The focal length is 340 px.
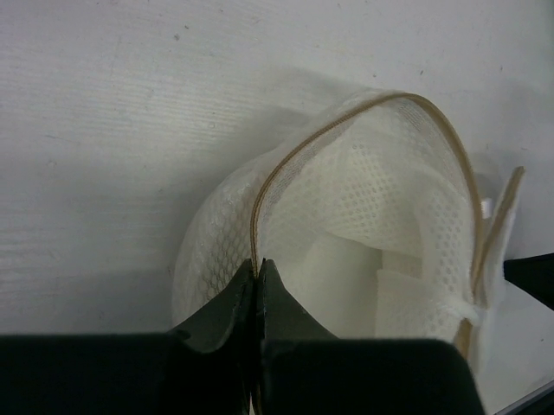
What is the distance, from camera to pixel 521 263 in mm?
289

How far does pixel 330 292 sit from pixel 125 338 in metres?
0.182

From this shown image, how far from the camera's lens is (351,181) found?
7.72 inches

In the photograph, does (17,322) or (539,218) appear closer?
(17,322)

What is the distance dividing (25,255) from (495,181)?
0.329m

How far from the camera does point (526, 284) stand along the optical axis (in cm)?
28.5

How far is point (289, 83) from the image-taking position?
0.571 ft

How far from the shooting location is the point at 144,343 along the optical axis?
0.033 metres

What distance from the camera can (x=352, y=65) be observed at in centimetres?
19.4

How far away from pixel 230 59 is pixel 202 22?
0.062 feet

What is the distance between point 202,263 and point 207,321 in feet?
0.237

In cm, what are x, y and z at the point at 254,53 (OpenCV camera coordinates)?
(-1.3, -7.6, 16.2)

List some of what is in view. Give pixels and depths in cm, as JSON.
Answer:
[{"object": "cup", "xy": [372, 199], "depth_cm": 20.3}]

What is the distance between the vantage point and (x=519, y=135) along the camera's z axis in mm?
302

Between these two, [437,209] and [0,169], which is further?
[437,209]

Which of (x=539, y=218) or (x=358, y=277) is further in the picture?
(x=539, y=218)

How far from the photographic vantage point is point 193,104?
0.494 ft

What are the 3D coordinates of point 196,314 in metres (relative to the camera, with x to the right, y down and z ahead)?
(-0.023, 0.027, 0.088)
